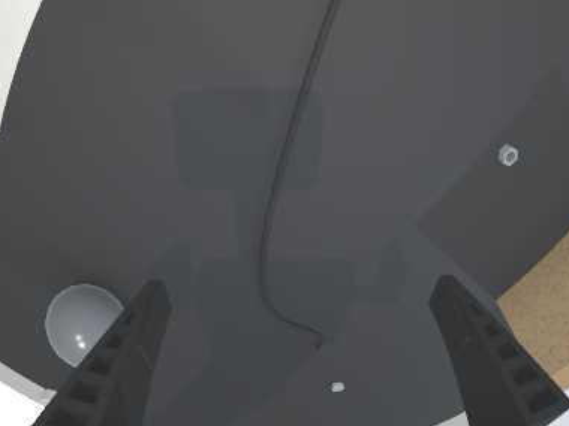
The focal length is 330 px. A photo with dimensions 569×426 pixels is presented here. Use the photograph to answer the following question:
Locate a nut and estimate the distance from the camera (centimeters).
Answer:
(509, 157), 14.4 centimeters

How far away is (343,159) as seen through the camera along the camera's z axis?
0.14 metres

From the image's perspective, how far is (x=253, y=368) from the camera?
25.1cm

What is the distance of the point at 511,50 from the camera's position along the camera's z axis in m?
0.11

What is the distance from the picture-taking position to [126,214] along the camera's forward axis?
0.16 m

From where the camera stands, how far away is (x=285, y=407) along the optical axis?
0.31m

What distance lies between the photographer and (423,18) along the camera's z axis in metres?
0.11

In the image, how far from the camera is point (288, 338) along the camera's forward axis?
22.5cm

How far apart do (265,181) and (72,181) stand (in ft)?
0.34

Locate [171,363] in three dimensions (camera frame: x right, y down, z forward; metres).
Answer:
(-0.096, 0.132, 0.250)

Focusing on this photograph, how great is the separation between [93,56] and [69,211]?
0.09m

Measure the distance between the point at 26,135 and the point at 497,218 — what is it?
27.3 centimetres

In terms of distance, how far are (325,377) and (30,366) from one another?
1.181ft

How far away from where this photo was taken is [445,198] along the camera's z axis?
15.9 centimetres

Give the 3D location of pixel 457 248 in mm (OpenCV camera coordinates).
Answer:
(107, 24, 181)

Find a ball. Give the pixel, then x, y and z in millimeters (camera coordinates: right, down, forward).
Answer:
[80, 320], at (-115, 63, 153)
